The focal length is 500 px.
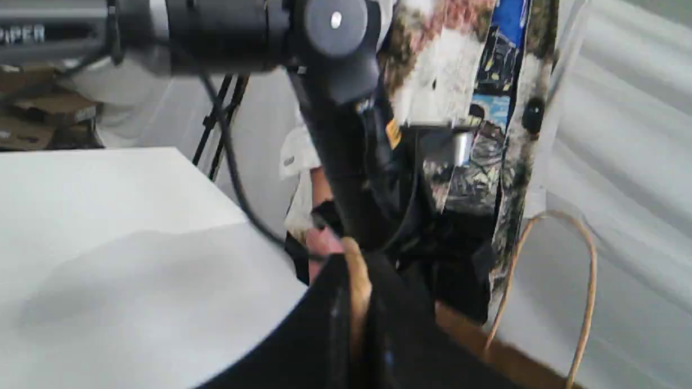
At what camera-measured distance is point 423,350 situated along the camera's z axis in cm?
7.5

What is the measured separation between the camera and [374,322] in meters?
0.09

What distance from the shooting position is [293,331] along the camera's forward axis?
8.1cm

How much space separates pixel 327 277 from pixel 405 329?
0.02 m

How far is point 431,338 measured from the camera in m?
0.08

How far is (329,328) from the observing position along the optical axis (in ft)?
0.27

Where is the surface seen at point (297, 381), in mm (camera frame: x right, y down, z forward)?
(-6, 24, 64)

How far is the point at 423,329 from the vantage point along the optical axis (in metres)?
0.08

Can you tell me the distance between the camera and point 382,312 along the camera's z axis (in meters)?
0.09

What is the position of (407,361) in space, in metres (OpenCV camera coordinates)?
(0.009, 0.023, 0.071)

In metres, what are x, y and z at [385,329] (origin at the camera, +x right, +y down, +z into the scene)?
(0.006, 0.022, 0.082)

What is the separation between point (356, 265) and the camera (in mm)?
107

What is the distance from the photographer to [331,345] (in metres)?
0.08
